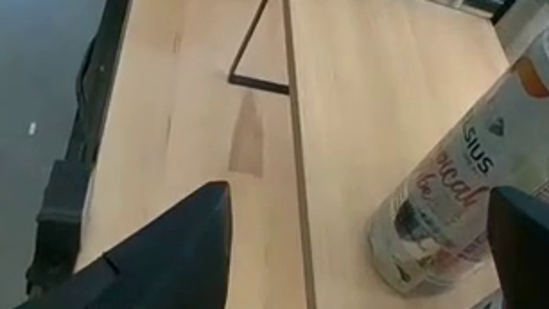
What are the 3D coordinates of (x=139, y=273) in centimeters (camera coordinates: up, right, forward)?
(-1.4, -1.6, 7.2)

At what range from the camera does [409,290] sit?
295 mm

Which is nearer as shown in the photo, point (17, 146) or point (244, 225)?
point (244, 225)

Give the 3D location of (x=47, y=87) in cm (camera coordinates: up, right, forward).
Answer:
(17.5, -57.6, 152.6)

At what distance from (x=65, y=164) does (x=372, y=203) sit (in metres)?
0.198

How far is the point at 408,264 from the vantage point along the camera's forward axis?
282 mm

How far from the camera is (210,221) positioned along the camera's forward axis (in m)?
0.088

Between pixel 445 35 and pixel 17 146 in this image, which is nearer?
pixel 445 35

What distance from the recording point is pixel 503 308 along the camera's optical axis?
0.190 m

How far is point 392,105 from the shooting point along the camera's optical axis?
0.387 m

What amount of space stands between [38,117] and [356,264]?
132.4 centimetres

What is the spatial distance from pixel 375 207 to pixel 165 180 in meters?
0.199

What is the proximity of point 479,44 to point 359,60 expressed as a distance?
5.27 inches

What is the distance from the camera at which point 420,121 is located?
15.27 inches

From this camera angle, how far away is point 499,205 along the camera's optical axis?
0.100 metres

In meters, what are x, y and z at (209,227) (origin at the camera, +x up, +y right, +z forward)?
(-0.010, -0.009, 0.086)

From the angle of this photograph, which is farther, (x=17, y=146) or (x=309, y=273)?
(x=17, y=146)

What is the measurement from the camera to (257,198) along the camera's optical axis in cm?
48.8

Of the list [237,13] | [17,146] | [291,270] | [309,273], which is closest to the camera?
[309,273]

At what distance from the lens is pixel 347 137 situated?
1.163ft

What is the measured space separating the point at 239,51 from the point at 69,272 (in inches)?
9.74

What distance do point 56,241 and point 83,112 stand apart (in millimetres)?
129

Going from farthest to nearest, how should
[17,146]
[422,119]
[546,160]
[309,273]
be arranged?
[17,146] > [422,119] > [309,273] > [546,160]
